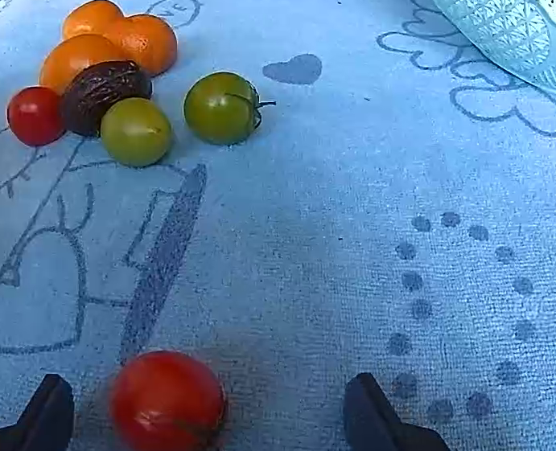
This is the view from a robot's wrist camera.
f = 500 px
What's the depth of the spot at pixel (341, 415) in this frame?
roughly 11.8 cm

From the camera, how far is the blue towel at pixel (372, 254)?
roughly 15.9 cm

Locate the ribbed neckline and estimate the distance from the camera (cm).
No ribbed neckline in view, so I can't say.

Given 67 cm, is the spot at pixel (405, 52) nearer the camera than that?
yep

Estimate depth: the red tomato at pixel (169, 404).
roughly 10.1 cm

